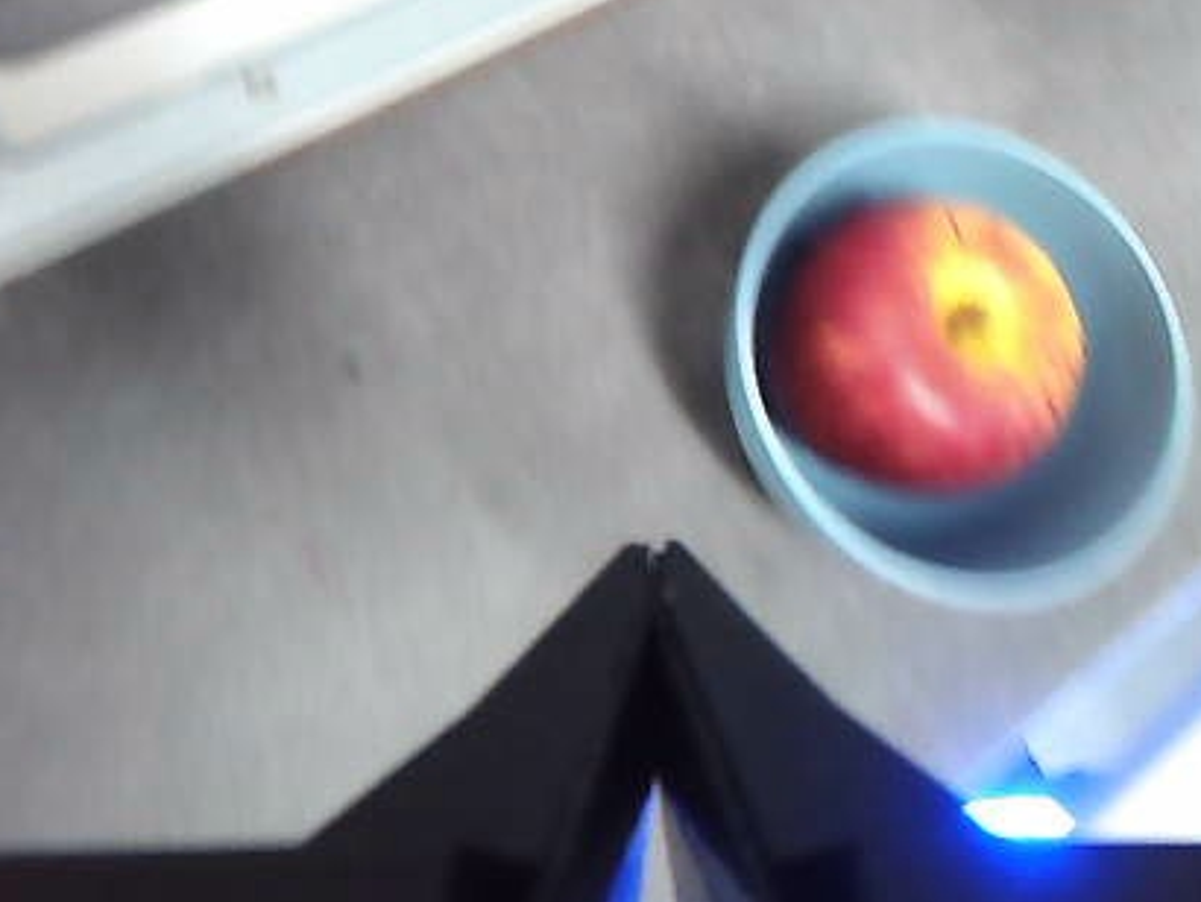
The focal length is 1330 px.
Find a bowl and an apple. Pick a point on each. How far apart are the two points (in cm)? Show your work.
Bowl: pixel (1029, 543), depth: about 32.9 cm
Apple: pixel (927, 361), depth: about 31.4 cm
Difference across the image: about 5.4 cm
Depth difference = 32.9 - 31.4 = 1.5 cm
Total distance = sqrt(difference across the image^2 + depth difference^2) = sqrt(5.4^2 + 1.5^2) = 5.6 cm
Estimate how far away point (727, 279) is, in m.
0.374
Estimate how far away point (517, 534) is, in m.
0.338
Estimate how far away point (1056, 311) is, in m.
0.329
